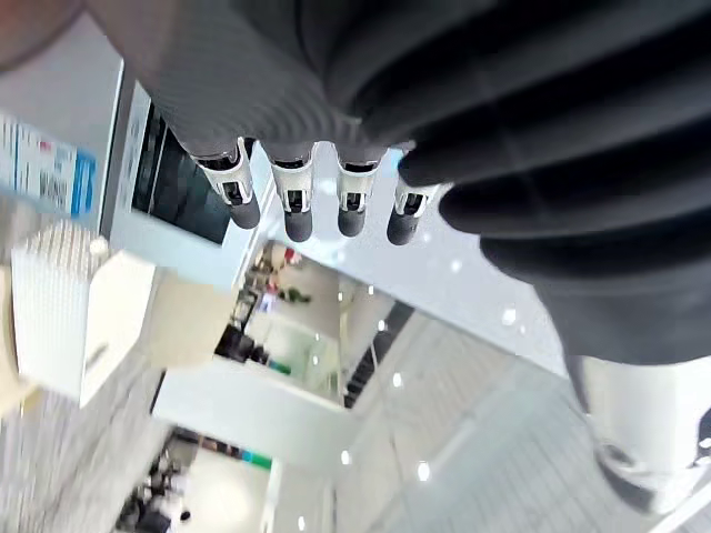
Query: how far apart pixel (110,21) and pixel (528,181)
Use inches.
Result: about 4.1 in
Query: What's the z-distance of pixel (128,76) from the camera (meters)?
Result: about 0.261 m
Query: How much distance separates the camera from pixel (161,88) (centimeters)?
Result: about 10.0 cm
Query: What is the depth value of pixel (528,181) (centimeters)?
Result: about 7.1 cm
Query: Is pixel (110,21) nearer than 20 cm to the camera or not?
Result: yes
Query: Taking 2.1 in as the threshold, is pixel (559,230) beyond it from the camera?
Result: yes
